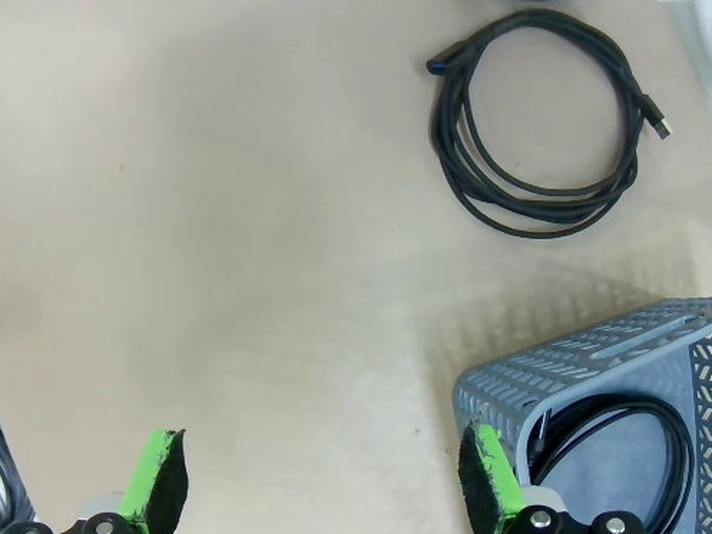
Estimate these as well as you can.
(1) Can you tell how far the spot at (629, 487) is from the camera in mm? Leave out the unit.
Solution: 339
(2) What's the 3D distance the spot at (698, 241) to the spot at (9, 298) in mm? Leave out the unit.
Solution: 512
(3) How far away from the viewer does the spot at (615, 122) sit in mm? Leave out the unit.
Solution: 346
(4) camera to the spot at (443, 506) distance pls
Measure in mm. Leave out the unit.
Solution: 325
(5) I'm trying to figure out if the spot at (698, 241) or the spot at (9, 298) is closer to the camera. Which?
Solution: spot at (9, 298)
